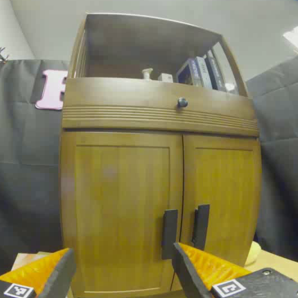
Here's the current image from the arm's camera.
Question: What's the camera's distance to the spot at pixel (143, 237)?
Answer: 14.6 in

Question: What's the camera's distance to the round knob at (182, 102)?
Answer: 16.9 in

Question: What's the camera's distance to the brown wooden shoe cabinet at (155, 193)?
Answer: 15.5 in

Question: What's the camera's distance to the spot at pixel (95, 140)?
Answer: 14.8 in

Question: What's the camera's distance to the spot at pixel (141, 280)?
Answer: 13.9 in

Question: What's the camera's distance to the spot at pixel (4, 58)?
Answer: 32.8 in

